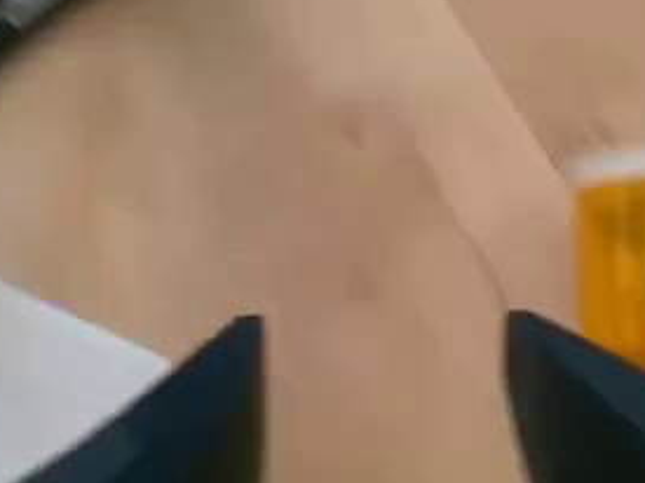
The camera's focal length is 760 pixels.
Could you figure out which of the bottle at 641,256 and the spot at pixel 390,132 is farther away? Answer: The spot at pixel 390,132
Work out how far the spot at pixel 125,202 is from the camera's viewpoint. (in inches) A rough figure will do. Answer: 18 in
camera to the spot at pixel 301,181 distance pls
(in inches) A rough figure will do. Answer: 16 in
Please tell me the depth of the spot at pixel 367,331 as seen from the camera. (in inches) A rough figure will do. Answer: 14 in
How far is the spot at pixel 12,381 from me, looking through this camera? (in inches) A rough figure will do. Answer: 9 in
